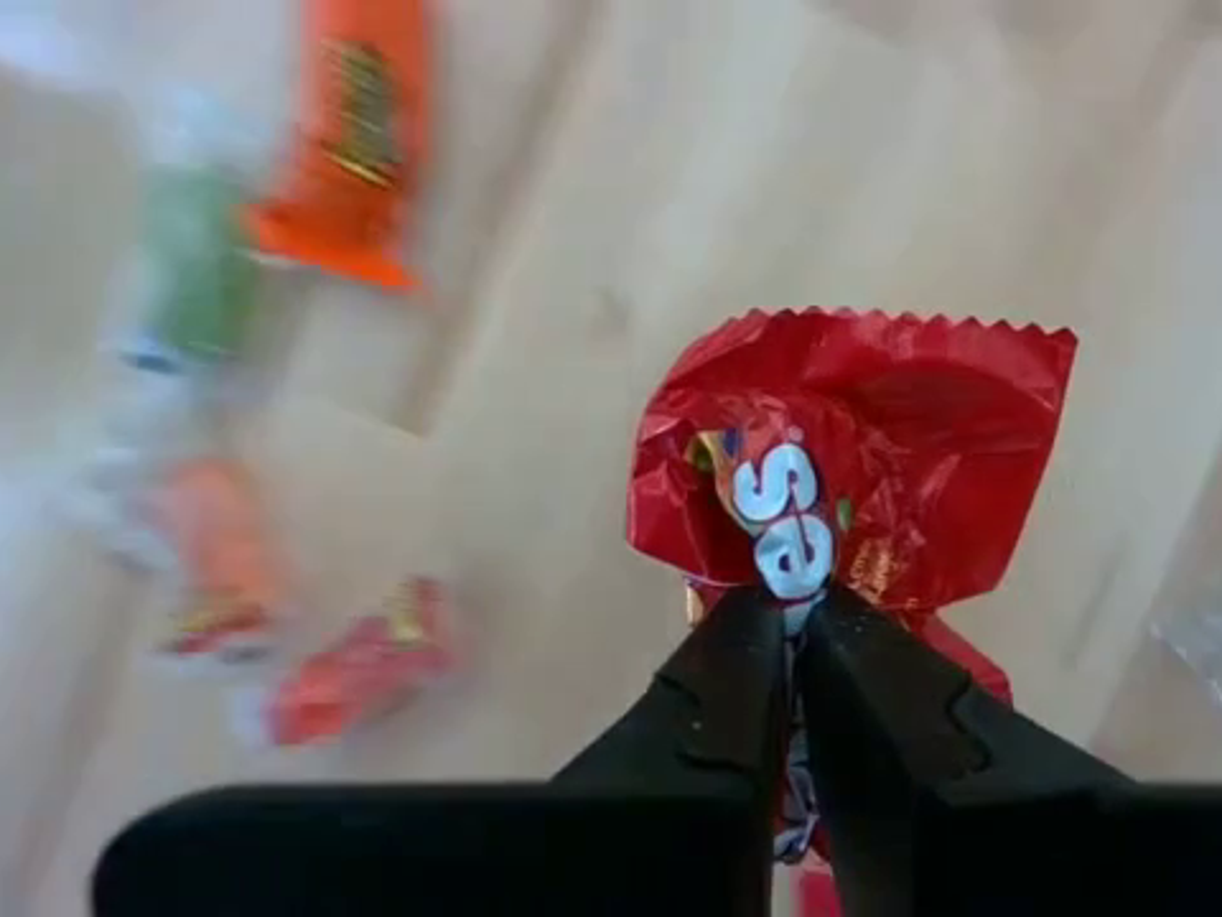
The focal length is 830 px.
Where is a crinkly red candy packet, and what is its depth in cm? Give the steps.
Position in the image: (851, 429)
Endpoints: (812, 595), (874, 311)
Span in the image = sqrt((874 - 812)^2 + (595 - 311)^2) = 291 px
Physical span ≈ 3.8 cm
Distance from the camera = focal length * physical span / span in the image = 830 * 3.8 / 291 = 10.8 cm
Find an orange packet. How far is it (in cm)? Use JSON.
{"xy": [332, 225], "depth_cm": 19.3}
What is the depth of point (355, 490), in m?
0.208
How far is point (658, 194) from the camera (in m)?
0.202
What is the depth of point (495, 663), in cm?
20.4
